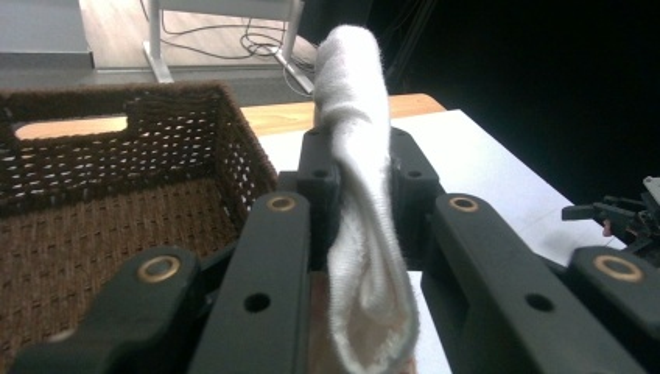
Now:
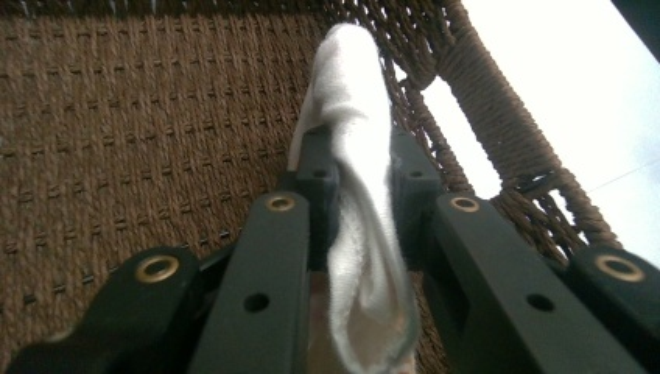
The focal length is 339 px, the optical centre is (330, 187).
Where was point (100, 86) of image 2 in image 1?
[34, 262]
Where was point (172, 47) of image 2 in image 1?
[95, 222]
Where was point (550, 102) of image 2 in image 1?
hidden
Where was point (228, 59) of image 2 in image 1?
[139, 223]
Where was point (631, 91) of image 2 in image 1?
[490, 181]
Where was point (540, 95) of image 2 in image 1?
hidden
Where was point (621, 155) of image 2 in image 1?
hidden
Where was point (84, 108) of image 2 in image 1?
[19, 281]
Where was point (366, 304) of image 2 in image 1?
moved
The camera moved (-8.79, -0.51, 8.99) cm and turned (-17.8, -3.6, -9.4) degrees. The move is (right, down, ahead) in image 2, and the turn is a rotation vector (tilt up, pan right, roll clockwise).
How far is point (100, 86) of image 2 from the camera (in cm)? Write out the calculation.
Same point in image 1: (34, 262)
Lens distortion: small
Corrected for the turn = (34, 262) rotated by (17.8, 3.6, 9.4) degrees = (70, 110)
Shift in x = 70 - 100 = -30 px
Pixels from centre = 70 - 330 = -260 px
Depth = (focal length * move right - pixels from centre * move ahead) / shift = (339 * (-8.79) - (-260) * 8.99) / (-30) = (-2979.81 - (-2337.4)) / (-30) = -642.41 / (-30) = 21.4 cm
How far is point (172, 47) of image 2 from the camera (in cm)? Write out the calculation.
Same point in image 1: (95, 222)
Lens distortion: small
Corrected for the turn = (95, 222) rotated by (17.8, 3.6, 9.4) degrees = (124, 79)
Shift in x = 124 - 172 = -48 px
Pixels from centre = 124 - 330 = -206 px
Depth = (focal length * move right - pixels from centre * move ahead) / shift = (339 * (-8.79) - (-206) * 8.99) / (-48) = (-2979.81 - (-1851.94)) / (-48) = -1127.87 / (-48) = 23.5 cm
